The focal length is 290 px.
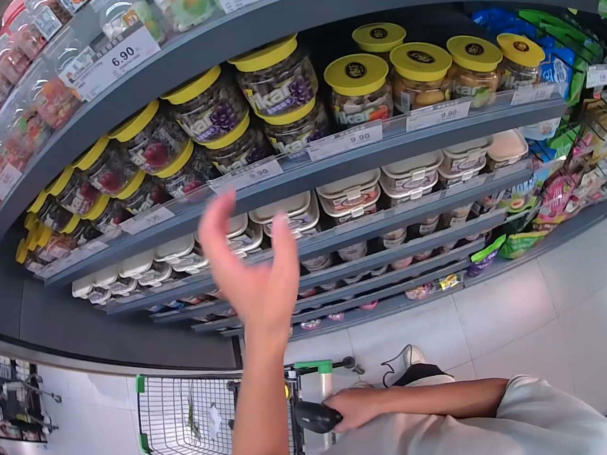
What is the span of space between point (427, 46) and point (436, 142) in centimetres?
14.5

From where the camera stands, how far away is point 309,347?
4.250 ft

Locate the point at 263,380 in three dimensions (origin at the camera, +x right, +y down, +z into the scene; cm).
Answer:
(-4.6, 17.0, 28.4)

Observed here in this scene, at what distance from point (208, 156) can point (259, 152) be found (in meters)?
0.076

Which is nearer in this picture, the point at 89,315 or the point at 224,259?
the point at 224,259

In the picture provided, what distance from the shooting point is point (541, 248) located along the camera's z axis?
1171 mm

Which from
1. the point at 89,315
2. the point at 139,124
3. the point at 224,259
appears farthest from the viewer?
the point at 89,315

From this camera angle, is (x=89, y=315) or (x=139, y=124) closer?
(x=139, y=124)

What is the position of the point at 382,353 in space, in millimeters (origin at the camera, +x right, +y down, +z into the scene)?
(417, 671, 1370)

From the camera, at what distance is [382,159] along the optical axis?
396mm

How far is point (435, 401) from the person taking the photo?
1.207 feet

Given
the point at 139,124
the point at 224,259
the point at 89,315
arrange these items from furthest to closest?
the point at 89,315
the point at 139,124
the point at 224,259

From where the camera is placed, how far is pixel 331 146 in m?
0.355

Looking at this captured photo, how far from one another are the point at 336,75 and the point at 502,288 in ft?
4.973

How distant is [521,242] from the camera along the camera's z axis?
3.544 ft

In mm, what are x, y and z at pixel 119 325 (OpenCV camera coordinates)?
(-609, 322, 757)

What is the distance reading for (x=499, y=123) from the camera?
1.132ft

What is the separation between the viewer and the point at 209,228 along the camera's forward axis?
25.2 centimetres

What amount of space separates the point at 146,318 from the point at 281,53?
0.971 metres

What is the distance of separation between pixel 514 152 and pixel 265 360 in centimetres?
58.8

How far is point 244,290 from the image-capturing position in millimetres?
260

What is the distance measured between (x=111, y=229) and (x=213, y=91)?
0.981ft
